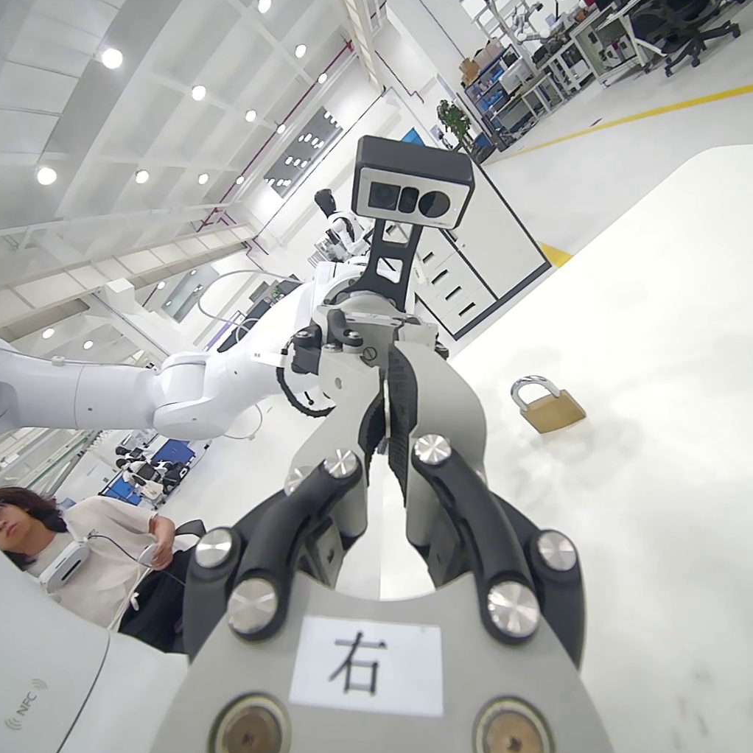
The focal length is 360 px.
Operator: How long do you think the like tag near (365, 670) is? Measure in cm.
Robot: 2.2 cm.
Operator: Estimate the distance between the camera and the like tag near (365, 670). Measure in cm.
Robot: 5.1 cm.
